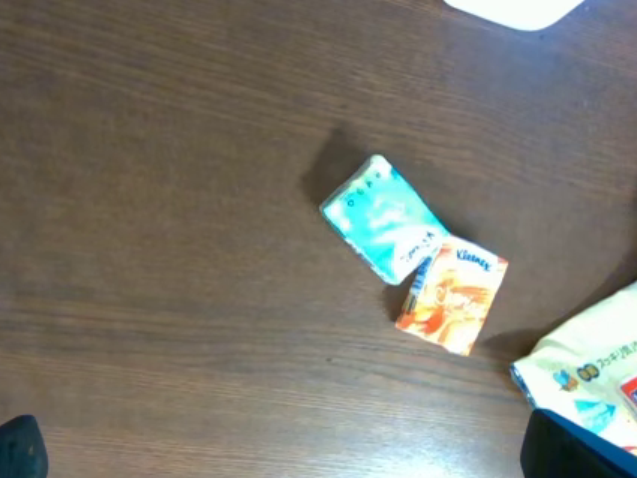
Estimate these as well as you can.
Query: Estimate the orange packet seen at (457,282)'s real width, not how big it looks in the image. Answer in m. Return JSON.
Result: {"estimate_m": 0.059}
